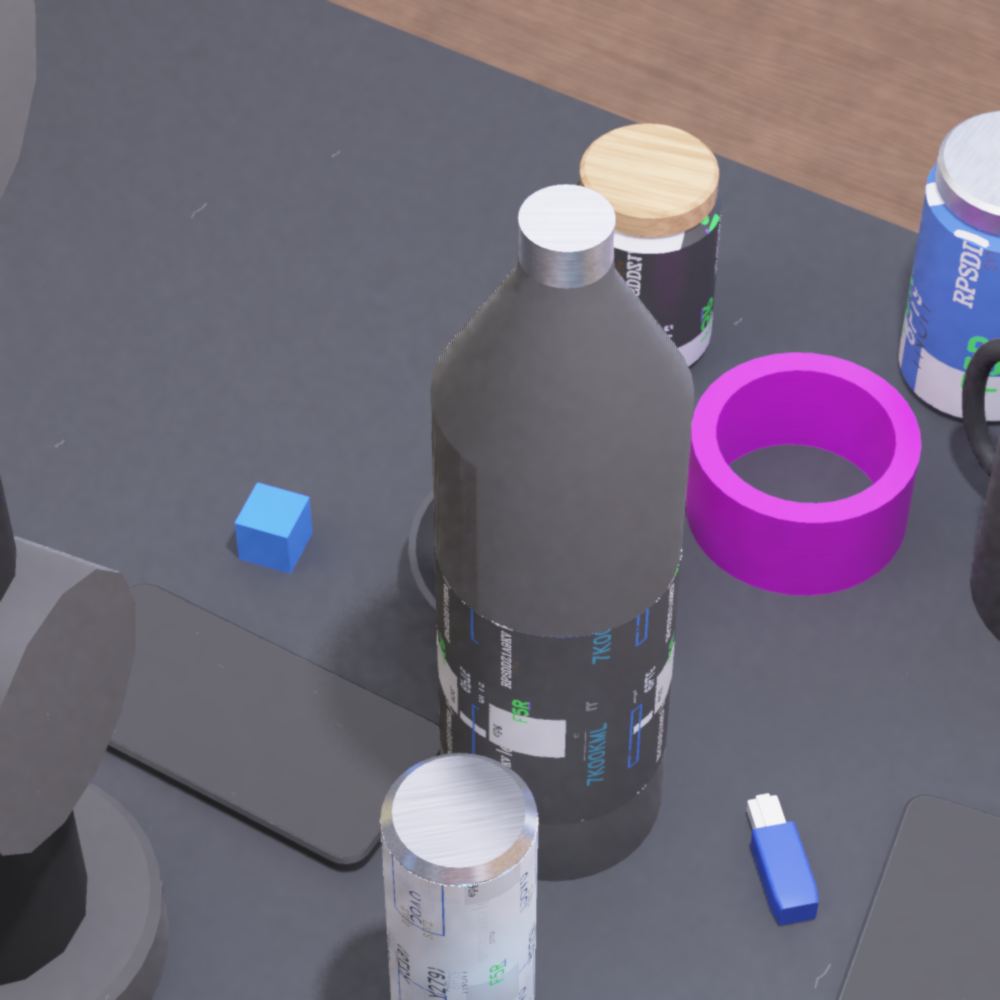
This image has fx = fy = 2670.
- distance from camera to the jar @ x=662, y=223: 1135 millimeters
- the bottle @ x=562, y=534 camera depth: 877 millimeters
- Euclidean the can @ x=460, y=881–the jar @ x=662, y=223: 360 millimeters
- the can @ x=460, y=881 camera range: 883 millimeters
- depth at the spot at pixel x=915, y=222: 2328 millimeters
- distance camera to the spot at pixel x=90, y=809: 1016 millimeters
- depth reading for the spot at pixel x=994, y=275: 1120 millimeters
